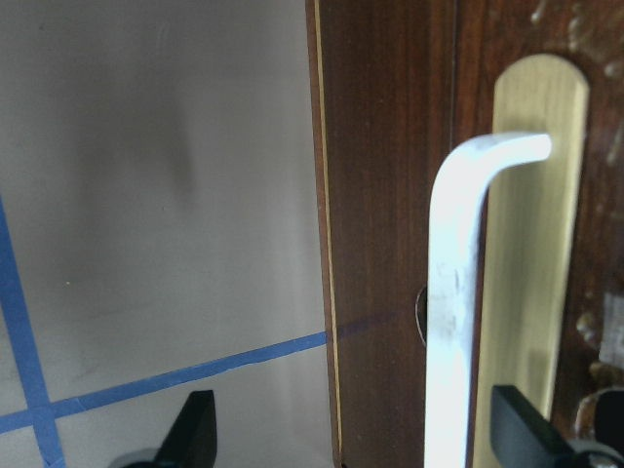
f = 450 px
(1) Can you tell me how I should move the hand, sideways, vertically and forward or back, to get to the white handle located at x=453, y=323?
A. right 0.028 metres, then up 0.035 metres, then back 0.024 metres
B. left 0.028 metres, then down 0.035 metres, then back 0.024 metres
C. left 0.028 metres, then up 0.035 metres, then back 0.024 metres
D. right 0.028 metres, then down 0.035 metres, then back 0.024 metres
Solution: A. right 0.028 metres, then up 0.035 metres, then back 0.024 metres
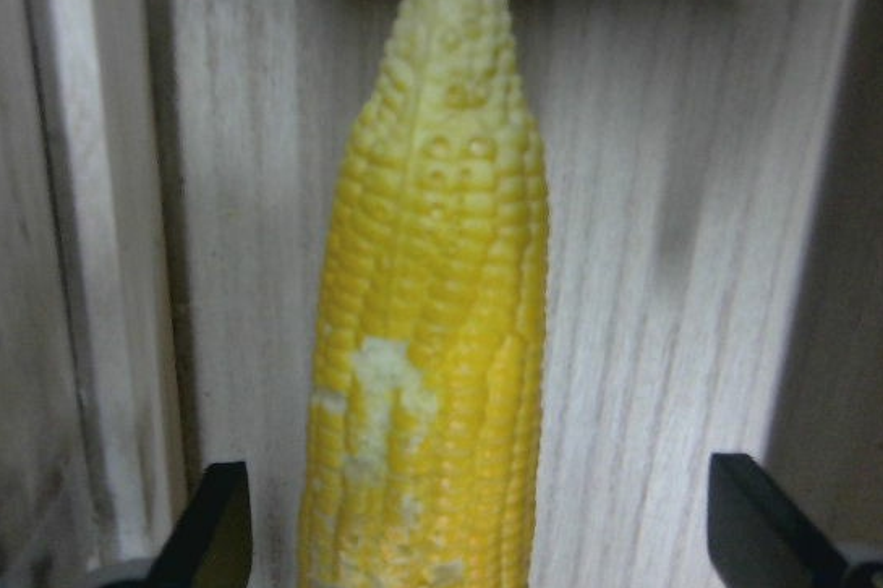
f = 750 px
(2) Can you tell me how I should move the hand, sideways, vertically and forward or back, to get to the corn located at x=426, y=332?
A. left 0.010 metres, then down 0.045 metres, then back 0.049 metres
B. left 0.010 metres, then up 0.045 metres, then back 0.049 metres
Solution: B. left 0.010 metres, then up 0.045 metres, then back 0.049 metres
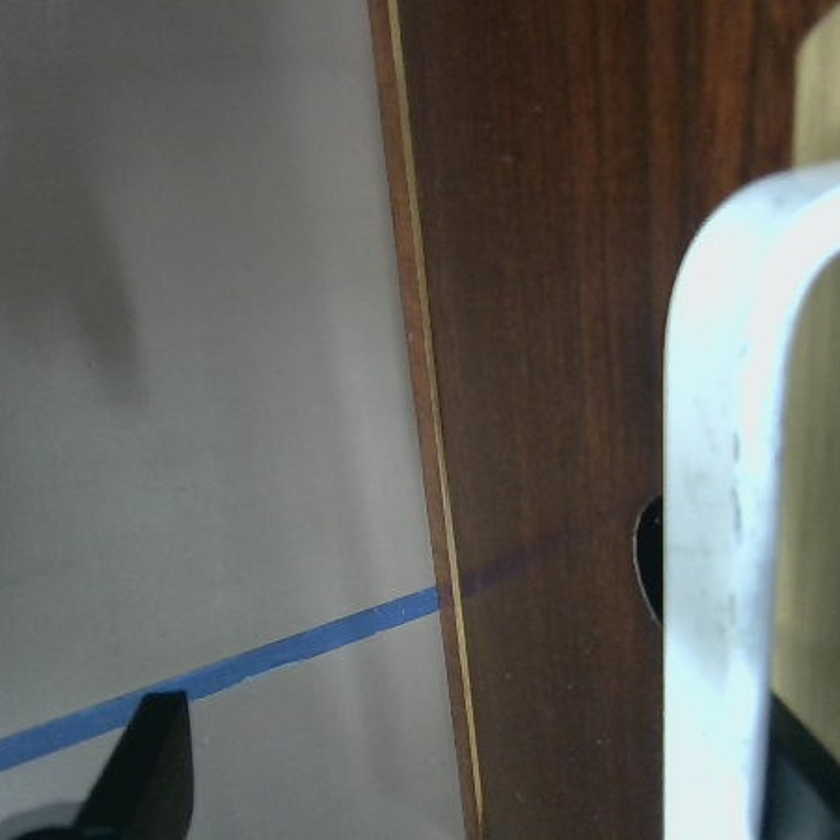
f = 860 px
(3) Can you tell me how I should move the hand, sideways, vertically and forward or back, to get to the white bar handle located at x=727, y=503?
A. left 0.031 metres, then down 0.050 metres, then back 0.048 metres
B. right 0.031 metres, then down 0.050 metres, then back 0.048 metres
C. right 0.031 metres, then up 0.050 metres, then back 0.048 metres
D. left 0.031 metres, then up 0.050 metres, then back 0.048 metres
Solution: C. right 0.031 metres, then up 0.050 metres, then back 0.048 metres
